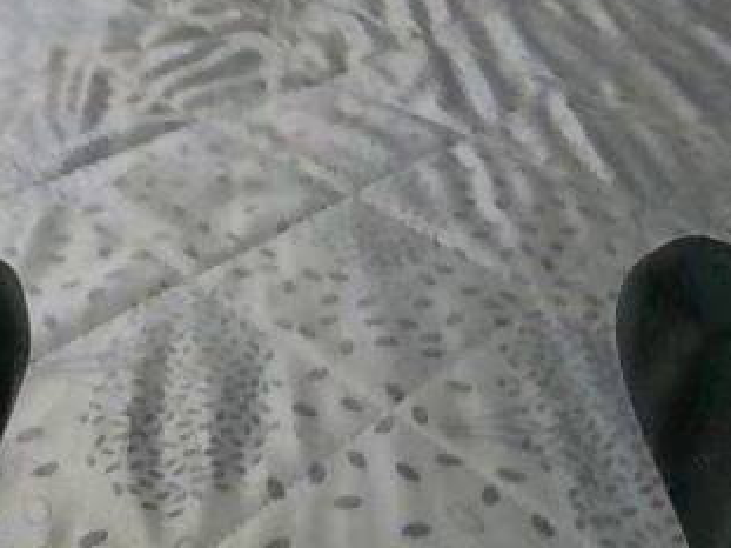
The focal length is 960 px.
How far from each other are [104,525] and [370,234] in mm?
184

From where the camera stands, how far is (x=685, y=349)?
0.09m

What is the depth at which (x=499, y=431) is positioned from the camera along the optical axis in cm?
32.7

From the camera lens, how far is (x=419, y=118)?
51.2cm

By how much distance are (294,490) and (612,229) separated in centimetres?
21.8

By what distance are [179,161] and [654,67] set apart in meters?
0.32

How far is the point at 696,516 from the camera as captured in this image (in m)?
0.09

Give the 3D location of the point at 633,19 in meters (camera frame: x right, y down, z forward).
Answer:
(0.183, -0.176, 0.678)

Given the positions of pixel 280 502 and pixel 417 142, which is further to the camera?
pixel 417 142

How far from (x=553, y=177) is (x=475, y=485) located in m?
0.21

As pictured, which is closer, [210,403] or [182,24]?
[210,403]

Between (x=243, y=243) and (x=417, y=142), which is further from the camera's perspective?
(x=417, y=142)

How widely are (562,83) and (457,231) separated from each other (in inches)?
7.55

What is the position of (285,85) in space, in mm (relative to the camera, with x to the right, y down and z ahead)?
(-45, -104, 527)

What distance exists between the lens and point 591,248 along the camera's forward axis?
0.43m

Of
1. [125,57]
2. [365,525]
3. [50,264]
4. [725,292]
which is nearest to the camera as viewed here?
[725,292]

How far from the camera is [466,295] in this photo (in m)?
0.39

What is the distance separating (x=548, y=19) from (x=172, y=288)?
39.4 cm

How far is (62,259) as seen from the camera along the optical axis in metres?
0.37

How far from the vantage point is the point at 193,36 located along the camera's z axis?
0.57m

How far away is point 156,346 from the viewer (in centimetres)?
33.9

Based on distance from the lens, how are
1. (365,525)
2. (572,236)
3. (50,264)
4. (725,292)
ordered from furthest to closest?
(572,236) > (50,264) > (365,525) > (725,292)

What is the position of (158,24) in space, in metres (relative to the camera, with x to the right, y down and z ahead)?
(-0.129, -0.154, 0.578)
